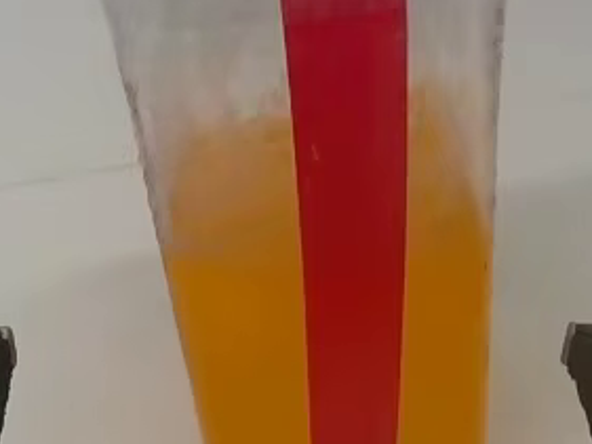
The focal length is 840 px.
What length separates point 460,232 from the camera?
11.1 cm

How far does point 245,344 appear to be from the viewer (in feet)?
0.380

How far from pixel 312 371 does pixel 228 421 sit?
0.016m

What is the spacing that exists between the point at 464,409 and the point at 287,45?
60 mm

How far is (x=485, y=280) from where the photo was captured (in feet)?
0.391

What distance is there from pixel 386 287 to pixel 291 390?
21mm

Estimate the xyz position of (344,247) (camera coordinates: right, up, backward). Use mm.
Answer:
(6, -3, -109)

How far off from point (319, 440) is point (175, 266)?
0.034 m

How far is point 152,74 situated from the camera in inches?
4.02

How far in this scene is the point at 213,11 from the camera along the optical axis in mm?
97

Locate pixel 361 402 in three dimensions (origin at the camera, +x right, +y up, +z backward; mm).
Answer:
(9, -26, -119)

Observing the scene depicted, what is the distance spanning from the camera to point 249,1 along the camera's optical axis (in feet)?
0.313

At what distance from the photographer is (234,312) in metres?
0.114

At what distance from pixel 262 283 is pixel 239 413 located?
23mm

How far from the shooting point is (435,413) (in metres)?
0.122

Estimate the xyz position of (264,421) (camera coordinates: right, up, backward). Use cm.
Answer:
(-0.5, -3.0, -12.2)

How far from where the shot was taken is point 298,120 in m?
0.101
